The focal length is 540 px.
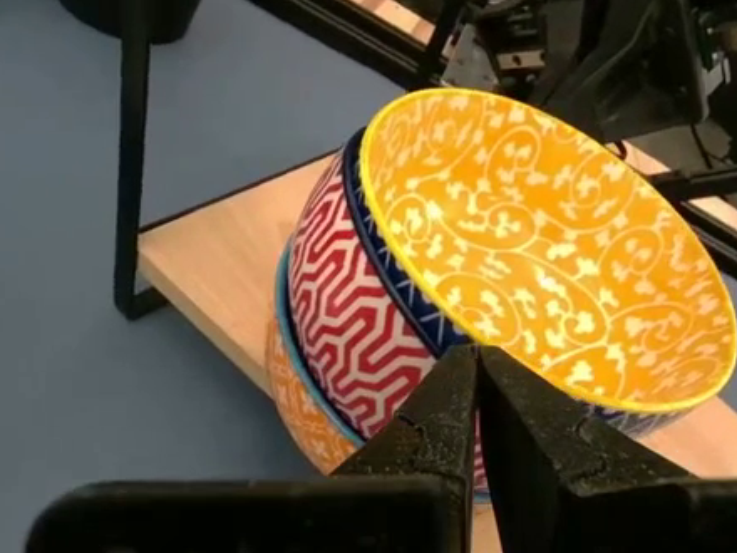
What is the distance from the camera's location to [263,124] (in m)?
0.39

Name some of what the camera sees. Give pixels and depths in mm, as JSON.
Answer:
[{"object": "top blue bowl", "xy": [541, 247], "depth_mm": 195}]

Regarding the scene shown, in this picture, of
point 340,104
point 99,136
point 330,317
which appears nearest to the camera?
point 330,317

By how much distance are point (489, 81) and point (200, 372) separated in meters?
0.21

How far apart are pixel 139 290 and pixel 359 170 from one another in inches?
5.66

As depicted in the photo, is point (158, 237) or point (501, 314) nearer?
point (501, 314)

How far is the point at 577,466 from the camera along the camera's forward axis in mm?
59

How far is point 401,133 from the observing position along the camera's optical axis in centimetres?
16.4

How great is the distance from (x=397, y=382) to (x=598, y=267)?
0.343ft

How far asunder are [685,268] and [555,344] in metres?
0.05

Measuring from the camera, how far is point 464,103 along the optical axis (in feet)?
0.57

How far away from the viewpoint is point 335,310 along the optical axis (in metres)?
0.13

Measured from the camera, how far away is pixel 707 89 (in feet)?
0.64

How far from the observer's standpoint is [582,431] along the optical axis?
0.07 meters

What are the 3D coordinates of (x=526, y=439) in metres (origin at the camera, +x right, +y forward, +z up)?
(0.021, 0.069, -0.021)

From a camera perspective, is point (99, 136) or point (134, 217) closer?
point (134, 217)

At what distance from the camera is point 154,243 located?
0.23m

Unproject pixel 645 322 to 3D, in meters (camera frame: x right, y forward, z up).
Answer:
(0.095, 0.176, -0.016)
